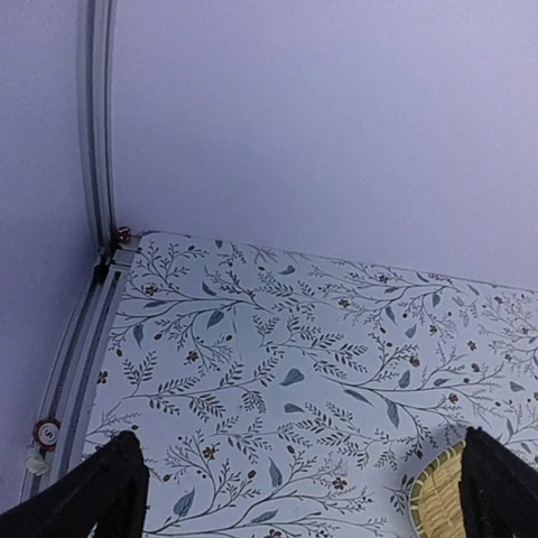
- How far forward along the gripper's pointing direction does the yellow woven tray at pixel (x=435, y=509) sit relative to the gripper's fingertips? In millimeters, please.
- 130mm
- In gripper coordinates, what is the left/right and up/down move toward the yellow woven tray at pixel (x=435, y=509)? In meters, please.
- right by 0.14m, then down by 0.30m
